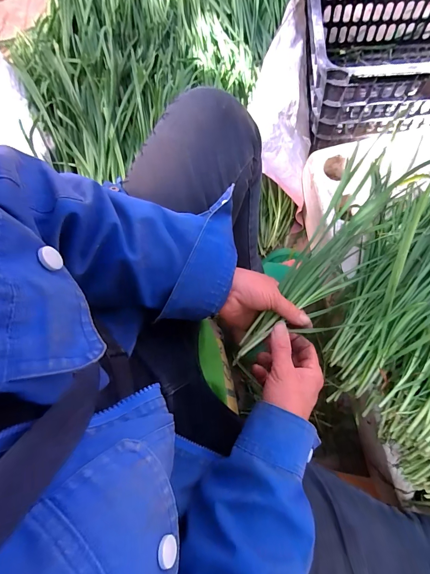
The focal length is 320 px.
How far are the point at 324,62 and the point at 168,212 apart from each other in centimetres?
40.6

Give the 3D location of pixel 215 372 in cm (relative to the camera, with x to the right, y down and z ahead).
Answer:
(1.0, 13.3, 50.2)

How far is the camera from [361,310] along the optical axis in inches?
17.88

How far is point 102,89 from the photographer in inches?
26.17

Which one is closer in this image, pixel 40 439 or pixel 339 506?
pixel 40 439

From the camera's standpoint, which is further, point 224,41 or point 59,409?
point 224,41

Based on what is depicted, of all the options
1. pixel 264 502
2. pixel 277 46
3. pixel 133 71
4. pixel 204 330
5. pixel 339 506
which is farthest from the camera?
pixel 133 71

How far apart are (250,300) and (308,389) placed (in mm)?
118

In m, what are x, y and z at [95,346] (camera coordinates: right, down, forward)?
(-0.066, 0.035, 0.205)

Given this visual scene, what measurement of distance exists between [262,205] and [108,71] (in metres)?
0.407

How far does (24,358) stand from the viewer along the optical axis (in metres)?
0.171

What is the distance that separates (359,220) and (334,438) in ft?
1.517

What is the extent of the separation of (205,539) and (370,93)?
27.58 inches

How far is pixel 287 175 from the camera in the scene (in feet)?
2.093

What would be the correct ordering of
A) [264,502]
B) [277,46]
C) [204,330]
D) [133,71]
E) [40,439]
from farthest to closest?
[133,71] → [277,46] → [204,330] → [264,502] → [40,439]

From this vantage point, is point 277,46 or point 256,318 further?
point 277,46

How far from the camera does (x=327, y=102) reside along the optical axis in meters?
0.580

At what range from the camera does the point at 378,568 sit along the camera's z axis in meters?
0.318

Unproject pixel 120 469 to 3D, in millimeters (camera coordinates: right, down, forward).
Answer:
(-50, 107, 197)

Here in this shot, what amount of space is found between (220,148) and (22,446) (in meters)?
0.338

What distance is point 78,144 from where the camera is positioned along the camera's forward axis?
70.8 centimetres

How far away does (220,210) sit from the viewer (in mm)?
361

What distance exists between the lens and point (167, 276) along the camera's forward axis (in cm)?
35.1
